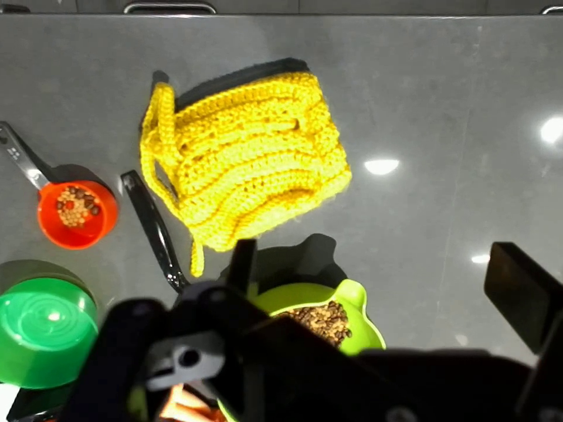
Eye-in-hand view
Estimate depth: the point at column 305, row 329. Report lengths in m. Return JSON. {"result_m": 0.095}
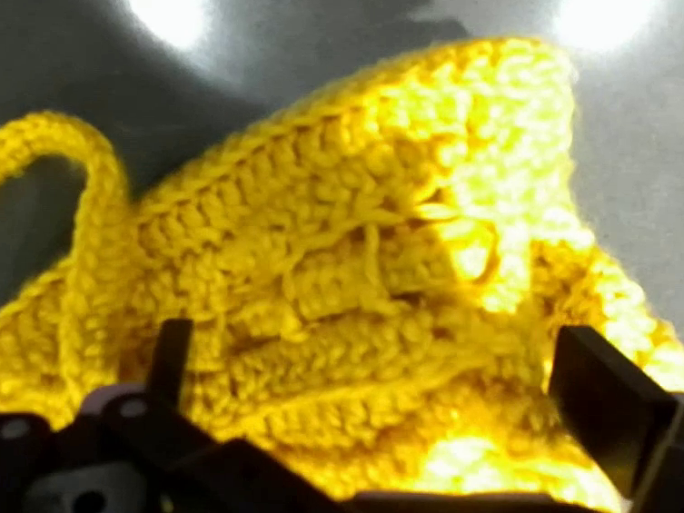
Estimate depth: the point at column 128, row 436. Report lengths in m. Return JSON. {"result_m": 0.103}
